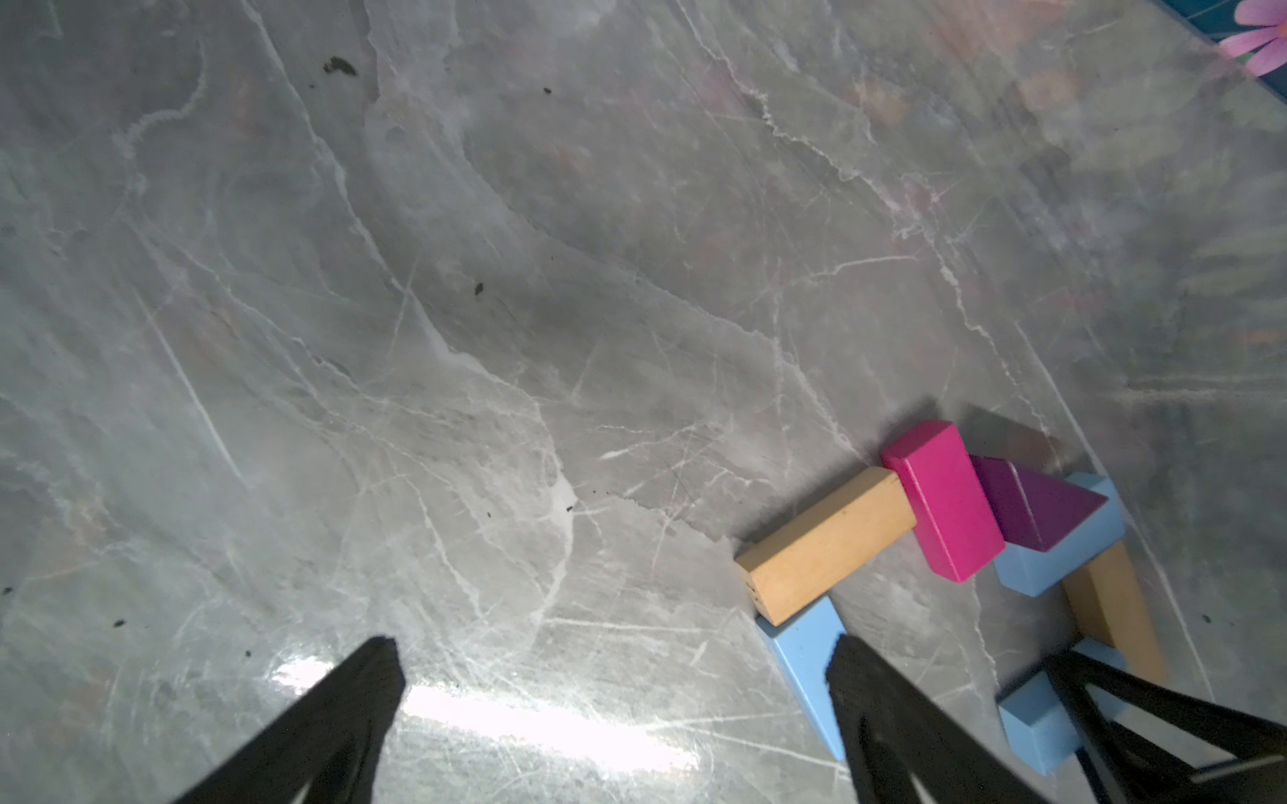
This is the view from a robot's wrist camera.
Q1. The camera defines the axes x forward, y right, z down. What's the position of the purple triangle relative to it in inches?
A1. [7.3, 6.7, 1.5]

